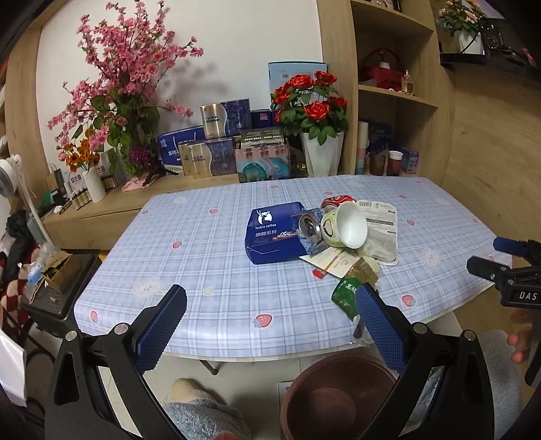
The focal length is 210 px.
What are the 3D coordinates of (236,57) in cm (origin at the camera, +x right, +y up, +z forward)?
(-16.1, 81.8, 76.5)

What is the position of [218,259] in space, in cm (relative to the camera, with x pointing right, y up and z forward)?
(-10.5, -7.2, 42.3)

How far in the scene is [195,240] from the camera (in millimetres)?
480

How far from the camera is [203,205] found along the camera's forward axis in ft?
2.049

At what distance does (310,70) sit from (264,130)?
1.224 ft

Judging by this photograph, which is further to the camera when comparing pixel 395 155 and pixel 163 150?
pixel 163 150

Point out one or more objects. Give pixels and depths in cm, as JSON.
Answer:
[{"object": "table", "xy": [203, 257], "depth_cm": 42.9}]

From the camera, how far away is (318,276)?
364mm

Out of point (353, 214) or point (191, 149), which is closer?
point (353, 214)

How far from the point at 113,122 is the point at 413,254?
108.4 cm

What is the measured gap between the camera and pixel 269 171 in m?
0.744

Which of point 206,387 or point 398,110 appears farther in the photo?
point 398,110

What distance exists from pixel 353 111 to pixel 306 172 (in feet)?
1.073

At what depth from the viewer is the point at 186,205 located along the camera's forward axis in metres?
0.638

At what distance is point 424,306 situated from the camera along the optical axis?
0.908 ft

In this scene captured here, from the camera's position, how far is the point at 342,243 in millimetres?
358

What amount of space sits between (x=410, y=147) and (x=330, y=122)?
53.6 cm

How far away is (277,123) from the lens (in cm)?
87.1
